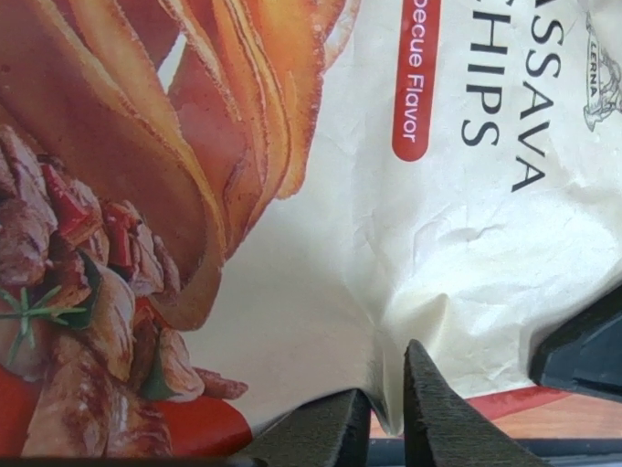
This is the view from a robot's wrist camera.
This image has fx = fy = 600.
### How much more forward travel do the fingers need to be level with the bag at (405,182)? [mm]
15

